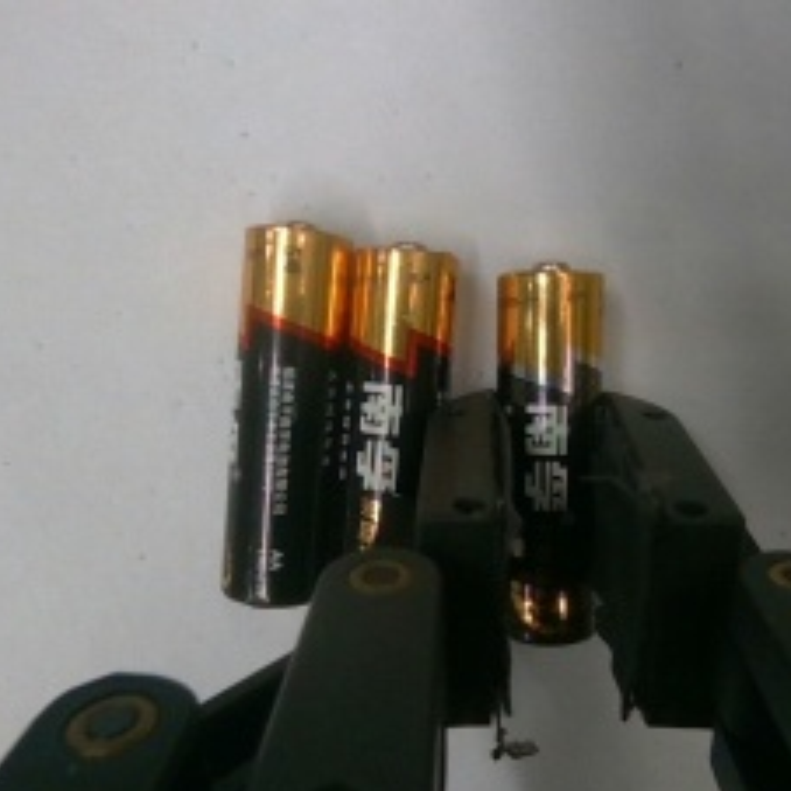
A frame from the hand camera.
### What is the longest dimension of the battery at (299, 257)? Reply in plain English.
It comes to about 5.0 centimetres.

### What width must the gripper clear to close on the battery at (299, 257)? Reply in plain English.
1.3 centimetres, roughly.

